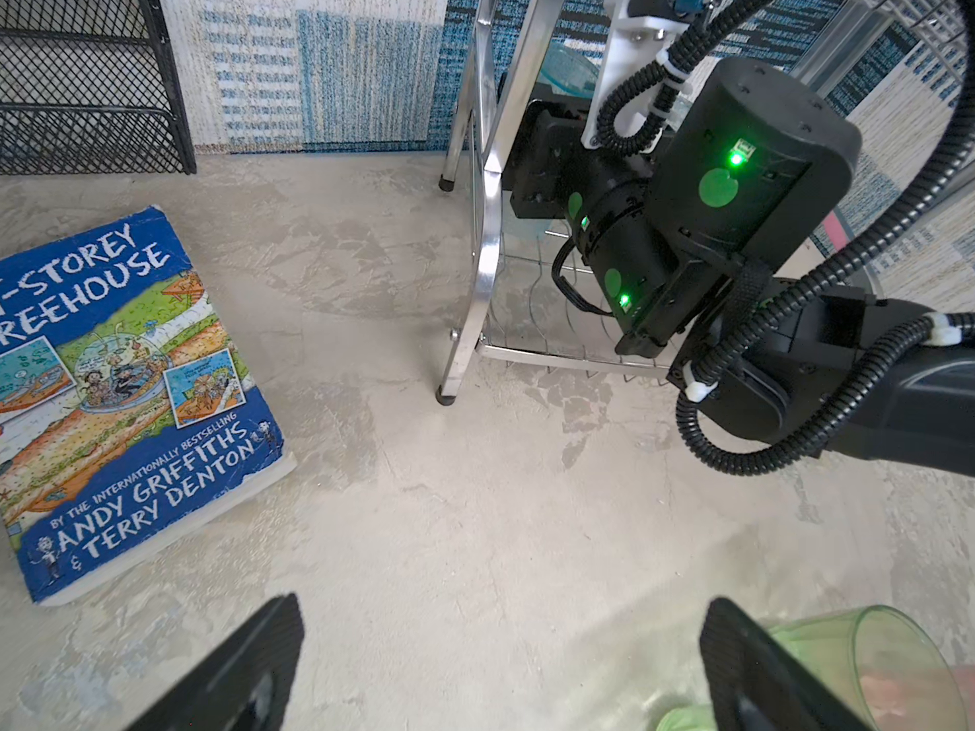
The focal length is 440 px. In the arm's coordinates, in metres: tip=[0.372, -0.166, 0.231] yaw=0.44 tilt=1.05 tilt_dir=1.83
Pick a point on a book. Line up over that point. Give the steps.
Book: at (96, 397)
Spot straight below the gripper: (391, 653)
Offset right in the picture: about -0.184 m
Offset up in the picture: about 0.120 m
Picture right, in the arm's axes = (cos(yaw), sin(yaw)) = (cos(0.44), sin(0.44)) = (0.905, 0.426)
Picture up, in the arm's axes = (-sin(yaw), cos(yaw)) = (-0.426, 0.905)
Move = offset right * picture right + offset up * picture up = -0.184 * (0.905, 0.426) + 0.120 * (-0.426, 0.905) = (-0.218, 0.030) m
New position = tip + move = (0.372, -0.166) + (-0.218, 0.030) = (0.154, -0.136) m
Length of the move = sqrt((-0.218)^2 + 0.030^2) = 0.220 m
Lined up before moving (within 0.02 m)? 0.220 >= 0.02, so no
